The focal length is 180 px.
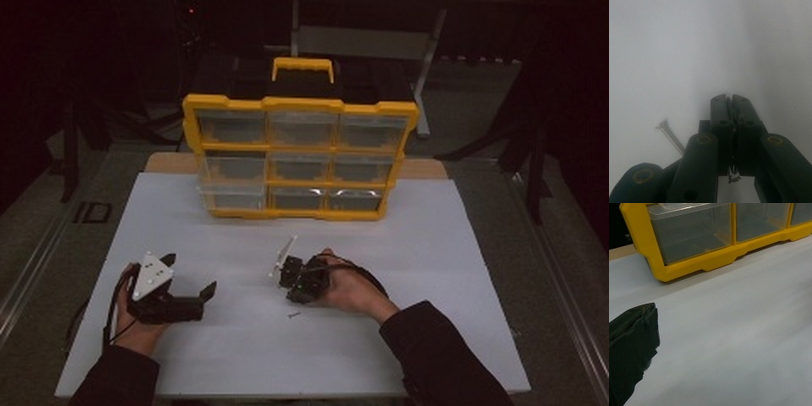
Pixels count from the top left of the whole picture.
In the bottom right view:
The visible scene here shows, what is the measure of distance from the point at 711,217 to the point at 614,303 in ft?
0.58

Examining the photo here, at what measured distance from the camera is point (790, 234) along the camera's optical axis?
33.5 centimetres

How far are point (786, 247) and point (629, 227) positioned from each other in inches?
10.39

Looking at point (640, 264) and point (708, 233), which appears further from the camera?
point (640, 264)

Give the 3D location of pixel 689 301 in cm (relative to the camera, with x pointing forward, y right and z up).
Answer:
(25.3, -2.7, 0.4)

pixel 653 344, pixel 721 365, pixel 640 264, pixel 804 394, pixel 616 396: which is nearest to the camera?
pixel 616 396

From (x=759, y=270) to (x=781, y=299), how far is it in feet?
0.24

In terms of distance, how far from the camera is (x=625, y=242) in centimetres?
165.9

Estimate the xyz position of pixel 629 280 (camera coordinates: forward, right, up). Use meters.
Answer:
(0.302, -0.126, 0.038)

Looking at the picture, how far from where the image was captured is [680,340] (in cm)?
20.8

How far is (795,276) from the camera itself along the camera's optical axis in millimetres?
271

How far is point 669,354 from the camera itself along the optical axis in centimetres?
19.8

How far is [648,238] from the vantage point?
229 millimetres

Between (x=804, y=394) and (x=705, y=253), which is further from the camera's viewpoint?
(x=705, y=253)

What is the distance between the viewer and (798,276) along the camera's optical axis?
27.0 cm

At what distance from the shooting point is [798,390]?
154mm

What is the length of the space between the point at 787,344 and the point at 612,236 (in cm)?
177.6
